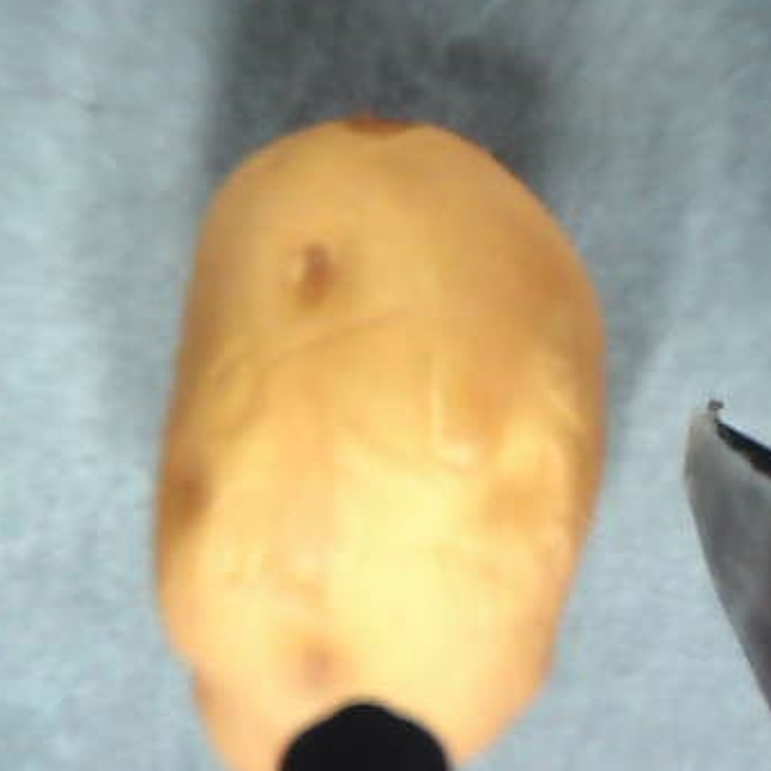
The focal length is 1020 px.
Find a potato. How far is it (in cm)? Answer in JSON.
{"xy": [386, 438], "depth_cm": 11.0}
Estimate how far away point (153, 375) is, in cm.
18.2
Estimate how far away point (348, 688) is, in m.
0.107
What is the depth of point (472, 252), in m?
0.123
